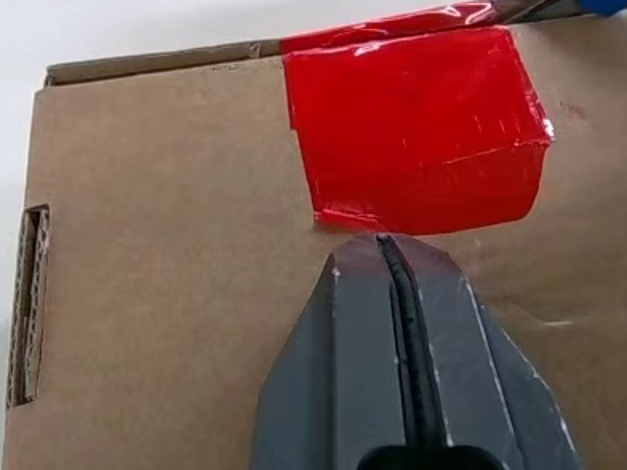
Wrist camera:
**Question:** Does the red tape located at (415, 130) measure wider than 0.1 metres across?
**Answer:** No

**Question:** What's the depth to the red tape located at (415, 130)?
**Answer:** Roughly 0.117 metres

